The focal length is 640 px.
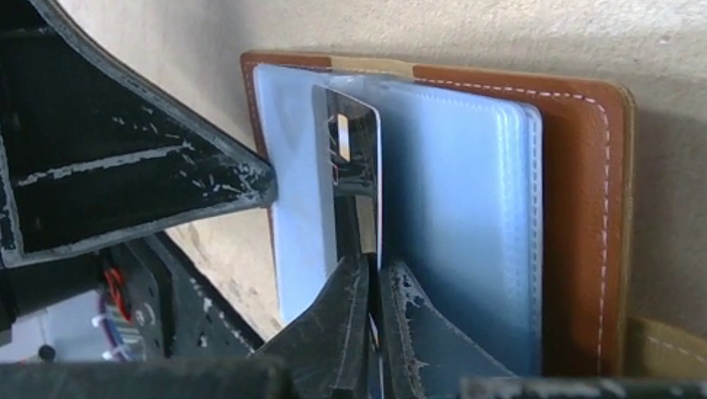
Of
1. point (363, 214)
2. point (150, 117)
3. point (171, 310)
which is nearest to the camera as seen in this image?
point (363, 214)

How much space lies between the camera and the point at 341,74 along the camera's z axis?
16.2cm

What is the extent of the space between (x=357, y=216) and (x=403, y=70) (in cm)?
3.7

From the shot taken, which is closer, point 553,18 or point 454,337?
point 454,337

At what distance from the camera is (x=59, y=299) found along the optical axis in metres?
0.396

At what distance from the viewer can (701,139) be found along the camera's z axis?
108 mm

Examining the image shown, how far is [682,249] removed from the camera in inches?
4.64

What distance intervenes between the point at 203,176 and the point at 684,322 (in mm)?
143

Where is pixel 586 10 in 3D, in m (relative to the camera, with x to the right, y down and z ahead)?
(0.045, -0.036, 0.117)

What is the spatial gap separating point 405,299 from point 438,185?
26mm

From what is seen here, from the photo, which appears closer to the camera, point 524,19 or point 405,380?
point 405,380

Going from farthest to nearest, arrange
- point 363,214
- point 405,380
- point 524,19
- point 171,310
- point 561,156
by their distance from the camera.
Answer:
point 171,310
point 363,214
point 524,19
point 561,156
point 405,380

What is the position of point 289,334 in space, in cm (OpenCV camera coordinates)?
(-0.9, 2.0, 9.5)

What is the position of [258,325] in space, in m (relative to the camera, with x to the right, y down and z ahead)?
(-0.043, 0.057, 0.294)

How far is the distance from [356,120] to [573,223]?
0.195ft

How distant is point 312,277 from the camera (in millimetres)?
197

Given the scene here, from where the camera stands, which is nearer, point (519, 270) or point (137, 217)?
point (519, 270)

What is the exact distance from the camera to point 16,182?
0.174 m

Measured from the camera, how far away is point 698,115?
0.107 meters

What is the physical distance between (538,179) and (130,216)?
0.136 m

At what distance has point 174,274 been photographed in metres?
0.354

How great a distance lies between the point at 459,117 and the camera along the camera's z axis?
116 millimetres

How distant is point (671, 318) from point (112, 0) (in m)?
0.287
